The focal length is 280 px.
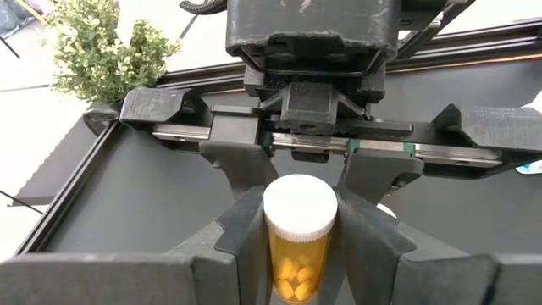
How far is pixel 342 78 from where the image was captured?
0.11m

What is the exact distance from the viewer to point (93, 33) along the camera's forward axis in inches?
13.78

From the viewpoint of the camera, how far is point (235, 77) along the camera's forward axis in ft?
1.77

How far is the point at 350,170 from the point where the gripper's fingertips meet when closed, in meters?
0.03

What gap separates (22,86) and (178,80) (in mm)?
3271

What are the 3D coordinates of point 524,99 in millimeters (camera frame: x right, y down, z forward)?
(342, -76, 369)

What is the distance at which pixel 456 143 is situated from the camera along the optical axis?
0.12 m

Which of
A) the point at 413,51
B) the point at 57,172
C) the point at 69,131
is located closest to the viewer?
the point at 413,51

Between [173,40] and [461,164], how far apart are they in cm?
44.2

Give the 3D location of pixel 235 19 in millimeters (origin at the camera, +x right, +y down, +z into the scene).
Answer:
(-11, -40, 81)

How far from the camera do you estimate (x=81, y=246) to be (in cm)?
35.0

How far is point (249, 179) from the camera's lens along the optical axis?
0.12 m

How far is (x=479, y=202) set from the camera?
286 millimetres

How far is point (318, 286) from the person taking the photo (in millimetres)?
113

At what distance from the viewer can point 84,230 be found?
368 millimetres

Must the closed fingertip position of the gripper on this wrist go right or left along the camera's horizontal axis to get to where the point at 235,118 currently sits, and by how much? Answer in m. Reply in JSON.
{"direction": "left", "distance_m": 0.027}

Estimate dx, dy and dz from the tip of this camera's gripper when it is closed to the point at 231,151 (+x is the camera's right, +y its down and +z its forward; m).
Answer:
(-0.028, -0.021, 0.007)

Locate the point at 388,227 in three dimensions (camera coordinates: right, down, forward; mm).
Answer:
(30, 19, 72)

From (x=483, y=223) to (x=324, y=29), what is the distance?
0.967 feet

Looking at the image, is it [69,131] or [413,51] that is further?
[69,131]

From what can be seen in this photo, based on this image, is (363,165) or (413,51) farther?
(413,51)

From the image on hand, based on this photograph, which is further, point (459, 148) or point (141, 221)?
point (141, 221)

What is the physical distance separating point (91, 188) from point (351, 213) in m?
0.45

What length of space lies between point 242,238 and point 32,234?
0.44m

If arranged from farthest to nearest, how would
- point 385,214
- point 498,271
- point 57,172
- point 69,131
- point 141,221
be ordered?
point 69,131, point 57,172, point 141,221, point 385,214, point 498,271

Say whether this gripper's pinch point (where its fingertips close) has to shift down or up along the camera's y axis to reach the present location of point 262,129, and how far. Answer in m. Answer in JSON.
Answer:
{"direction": "up", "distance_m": 0.031}

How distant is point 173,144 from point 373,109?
333 mm
